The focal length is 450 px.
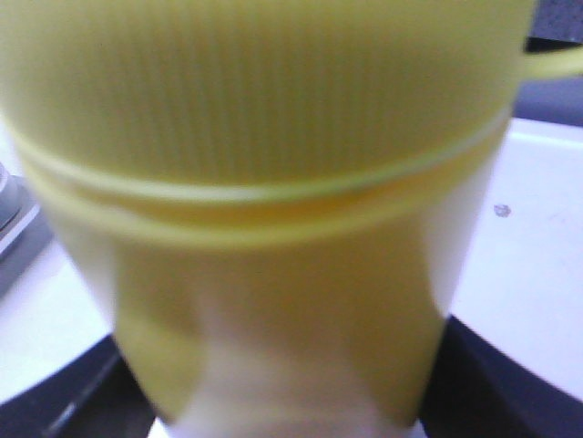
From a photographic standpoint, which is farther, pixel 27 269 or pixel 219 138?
pixel 27 269

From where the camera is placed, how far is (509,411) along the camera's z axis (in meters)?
0.06

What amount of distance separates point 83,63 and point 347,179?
0.04 m

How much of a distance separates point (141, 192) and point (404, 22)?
0.05 m

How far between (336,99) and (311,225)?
0.02 metres

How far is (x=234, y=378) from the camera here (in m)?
0.06

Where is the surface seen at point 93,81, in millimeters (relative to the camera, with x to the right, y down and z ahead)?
(-29, -19, 66)

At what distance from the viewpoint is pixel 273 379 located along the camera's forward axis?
64 millimetres

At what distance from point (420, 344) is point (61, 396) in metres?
0.06

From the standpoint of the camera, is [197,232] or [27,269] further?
[27,269]

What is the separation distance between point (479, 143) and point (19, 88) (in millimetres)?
122

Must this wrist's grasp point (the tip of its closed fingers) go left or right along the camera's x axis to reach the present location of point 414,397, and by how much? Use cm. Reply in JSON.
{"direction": "right", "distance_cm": 2.1}

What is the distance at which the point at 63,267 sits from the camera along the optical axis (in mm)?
219

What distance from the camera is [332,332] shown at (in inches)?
2.55

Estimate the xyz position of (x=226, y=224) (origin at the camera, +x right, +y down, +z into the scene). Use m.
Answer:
(-0.009, 0.002, 0.067)

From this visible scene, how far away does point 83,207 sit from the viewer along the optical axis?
0.287 ft

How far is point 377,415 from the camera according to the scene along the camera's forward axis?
6.9cm

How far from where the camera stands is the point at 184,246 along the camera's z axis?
6.3 centimetres

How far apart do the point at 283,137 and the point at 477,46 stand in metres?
0.07

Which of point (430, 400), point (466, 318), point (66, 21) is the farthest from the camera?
point (466, 318)

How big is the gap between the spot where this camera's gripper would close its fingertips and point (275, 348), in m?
0.06

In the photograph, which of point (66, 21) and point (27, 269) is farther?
point (27, 269)

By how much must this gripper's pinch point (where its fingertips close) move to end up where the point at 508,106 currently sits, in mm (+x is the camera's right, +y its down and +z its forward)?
(83, -72, 59)

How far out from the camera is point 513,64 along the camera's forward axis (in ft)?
0.56

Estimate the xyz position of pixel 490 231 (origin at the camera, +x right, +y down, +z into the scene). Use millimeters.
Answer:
(105, 12, 236)

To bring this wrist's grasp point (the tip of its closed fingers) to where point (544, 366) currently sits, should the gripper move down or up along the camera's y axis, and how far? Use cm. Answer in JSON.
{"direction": "down", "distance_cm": 3.2}

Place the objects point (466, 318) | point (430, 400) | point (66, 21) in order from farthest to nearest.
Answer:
1. point (466, 318)
2. point (430, 400)
3. point (66, 21)
